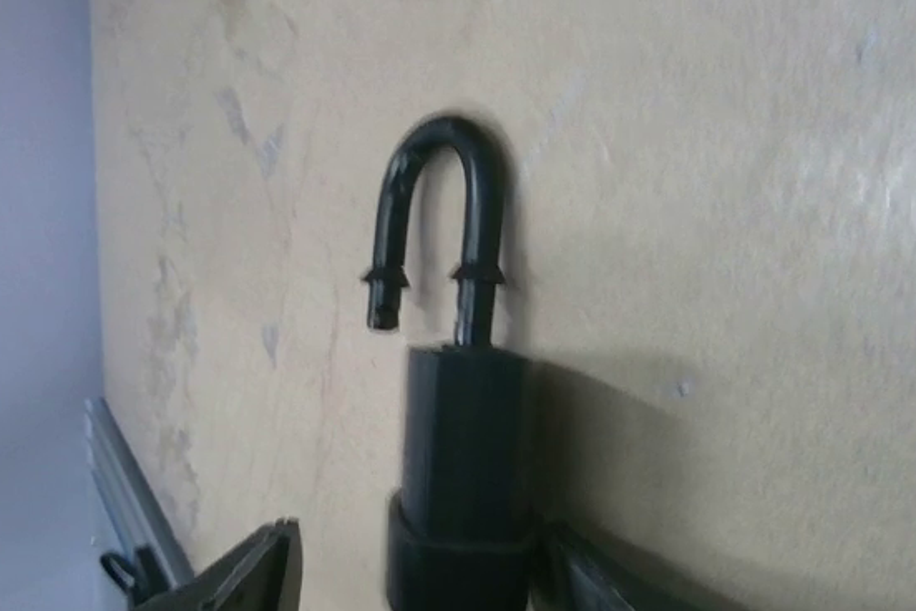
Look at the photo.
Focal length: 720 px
Input: Report fingertip-to-black padlock range.
Output: 0.6 inches.
